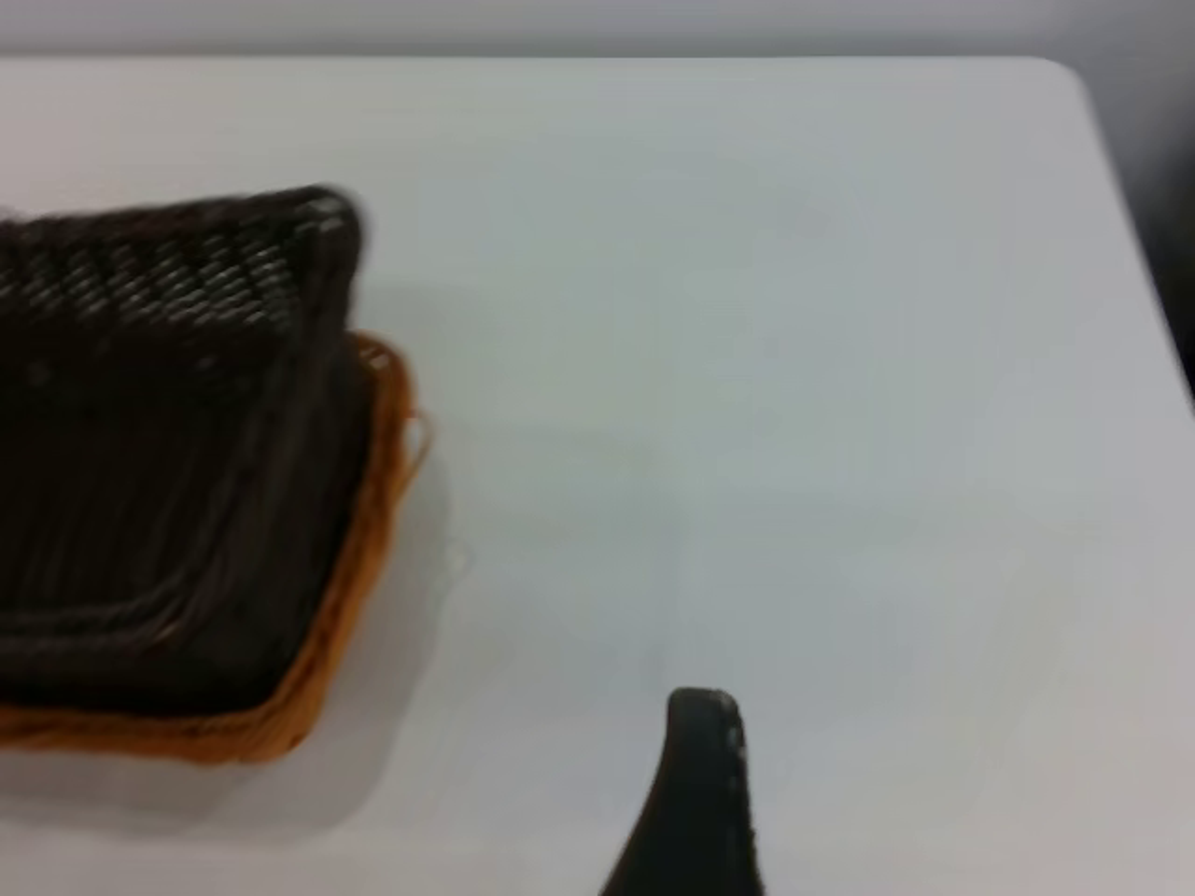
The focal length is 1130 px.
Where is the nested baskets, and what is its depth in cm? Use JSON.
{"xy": [189, 469], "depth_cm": 53.1}
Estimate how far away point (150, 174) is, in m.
0.67
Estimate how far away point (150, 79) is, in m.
0.72
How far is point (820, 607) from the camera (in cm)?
50.1
